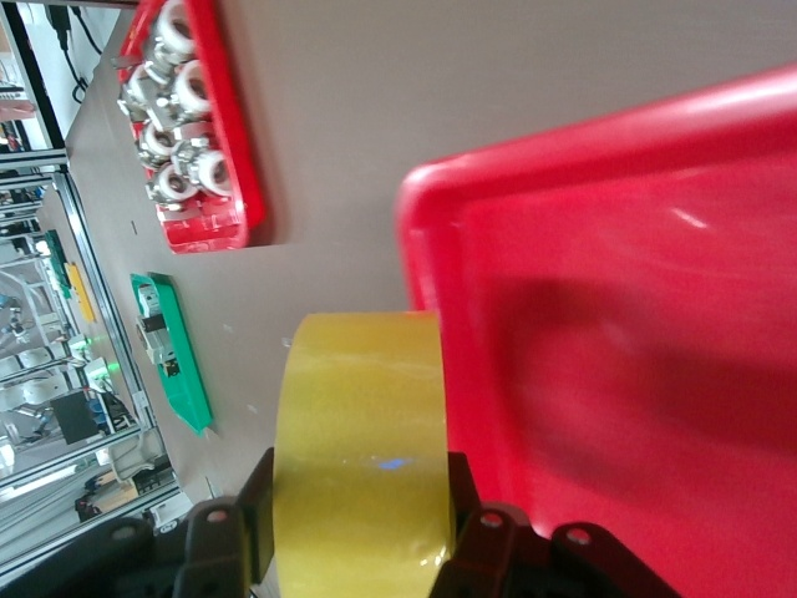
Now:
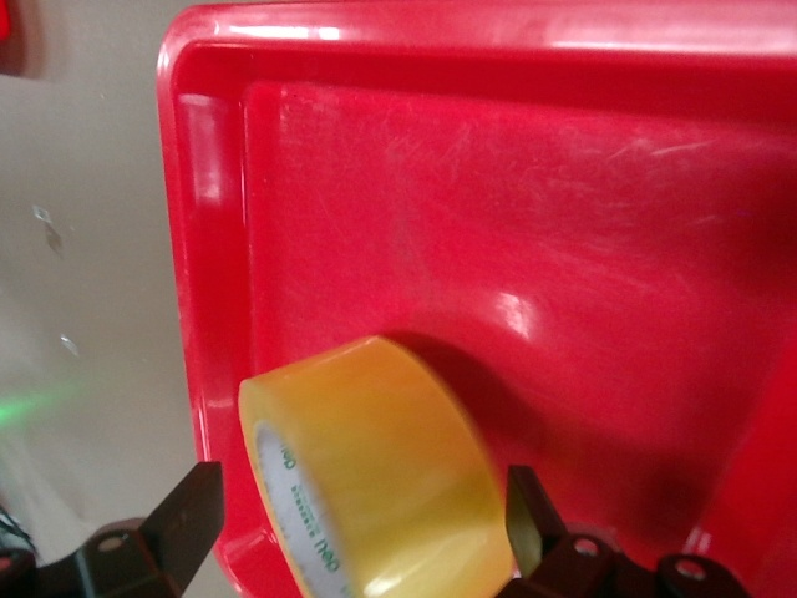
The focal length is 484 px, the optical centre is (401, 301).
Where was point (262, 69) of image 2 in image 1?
[482, 196]
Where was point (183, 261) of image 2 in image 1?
hidden
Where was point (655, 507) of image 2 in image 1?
out of view
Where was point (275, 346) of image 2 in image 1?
[518, 423]
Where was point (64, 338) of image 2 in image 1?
hidden
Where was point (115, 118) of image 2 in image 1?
[349, 259]
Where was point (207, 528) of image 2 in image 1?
on the gripper
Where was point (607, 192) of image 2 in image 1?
out of view
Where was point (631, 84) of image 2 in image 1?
out of view
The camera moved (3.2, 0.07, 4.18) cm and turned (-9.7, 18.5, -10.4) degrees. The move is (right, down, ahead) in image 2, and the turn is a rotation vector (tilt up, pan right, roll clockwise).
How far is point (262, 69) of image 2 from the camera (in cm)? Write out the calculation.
Same point in image 1: (482, 196)
Lens distortion: small
Corrected for the turn = (482, 196) rotated by (9.7, -18.5, 10.4) degrees = (351, 110)
Parallax in x = 351 - 262 = 89 px
Pixels from centre = 351 - 401 = -50 px
Depth = (focal length * move right - pixels from centre * move ahead) / parallax = (484 * 3.2 - (-50) * 4.18) / 89 = (1548.8 - (-209)) / 89 = 1757.8 / 89 = 19.8 cm
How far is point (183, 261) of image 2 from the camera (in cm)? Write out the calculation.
Same point in image 1: hidden, so can't triangulate
Depth ≈ 23.3 cm
